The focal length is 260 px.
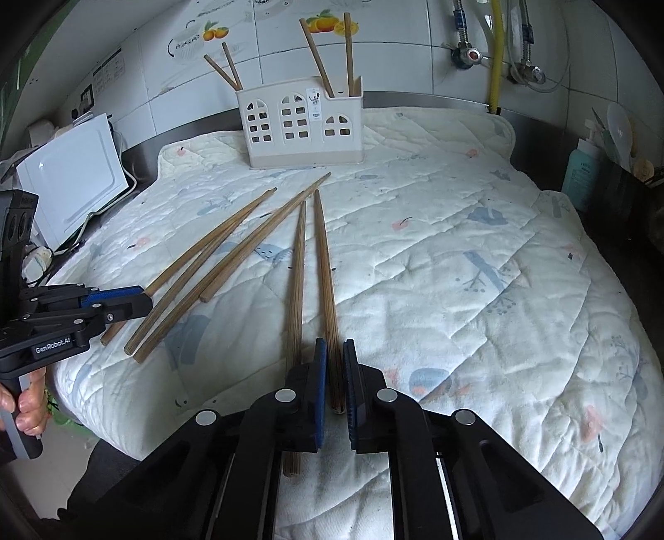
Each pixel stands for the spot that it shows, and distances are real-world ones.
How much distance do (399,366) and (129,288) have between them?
0.21 metres

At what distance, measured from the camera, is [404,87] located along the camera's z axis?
359 millimetres

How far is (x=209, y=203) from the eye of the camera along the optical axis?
29.6 centimetres

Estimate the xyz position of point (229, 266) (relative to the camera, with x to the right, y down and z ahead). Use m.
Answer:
(-0.078, -0.012, 0.184)

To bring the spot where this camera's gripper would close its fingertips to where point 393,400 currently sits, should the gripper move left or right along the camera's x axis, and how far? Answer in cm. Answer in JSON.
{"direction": "right", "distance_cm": 1.9}

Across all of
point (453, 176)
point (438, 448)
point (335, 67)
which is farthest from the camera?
point (335, 67)

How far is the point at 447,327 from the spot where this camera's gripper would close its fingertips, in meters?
0.07

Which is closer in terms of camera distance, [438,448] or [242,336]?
[438,448]

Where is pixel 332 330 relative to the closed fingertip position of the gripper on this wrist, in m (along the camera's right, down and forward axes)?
(0.000, -0.011, 0.006)

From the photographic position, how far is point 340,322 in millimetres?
143

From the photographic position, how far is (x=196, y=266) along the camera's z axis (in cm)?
19.4

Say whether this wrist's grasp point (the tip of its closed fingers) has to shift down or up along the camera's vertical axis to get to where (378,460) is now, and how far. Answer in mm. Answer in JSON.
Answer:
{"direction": "down", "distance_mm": 36}

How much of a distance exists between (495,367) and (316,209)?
7.93 inches

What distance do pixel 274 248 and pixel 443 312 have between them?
136mm

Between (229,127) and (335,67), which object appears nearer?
(335,67)

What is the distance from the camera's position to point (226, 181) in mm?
357

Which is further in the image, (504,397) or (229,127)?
(229,127)

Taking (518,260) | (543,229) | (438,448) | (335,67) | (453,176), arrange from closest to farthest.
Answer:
(438,448) < (518,260) < (543,229) < (453,176) < (335,67)

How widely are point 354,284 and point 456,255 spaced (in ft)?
0.27

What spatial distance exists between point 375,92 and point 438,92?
0.394 ft

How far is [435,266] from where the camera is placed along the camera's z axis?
0.555 ft

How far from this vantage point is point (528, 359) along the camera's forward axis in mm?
106

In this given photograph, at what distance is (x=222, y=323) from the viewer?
14.8cm

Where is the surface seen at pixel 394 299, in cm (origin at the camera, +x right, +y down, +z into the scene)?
(3.9, 1.0, 15.1)

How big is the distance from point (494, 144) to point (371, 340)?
18.46 inches

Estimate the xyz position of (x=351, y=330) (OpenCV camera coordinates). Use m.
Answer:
(0.011, 0.026, 0.138)

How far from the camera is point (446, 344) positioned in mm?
124
